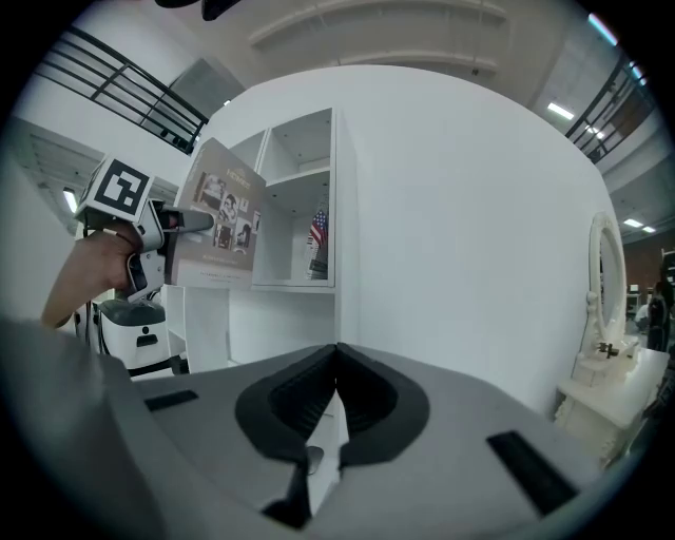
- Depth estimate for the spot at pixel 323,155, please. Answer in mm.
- around 641mm
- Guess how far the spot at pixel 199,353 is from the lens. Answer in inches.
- around 21.7in
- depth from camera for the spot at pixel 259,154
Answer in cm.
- around 46.9cm
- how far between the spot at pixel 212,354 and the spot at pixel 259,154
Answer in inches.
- around 36.5in
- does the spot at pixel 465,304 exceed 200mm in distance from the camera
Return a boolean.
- true
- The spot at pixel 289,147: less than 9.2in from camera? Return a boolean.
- false
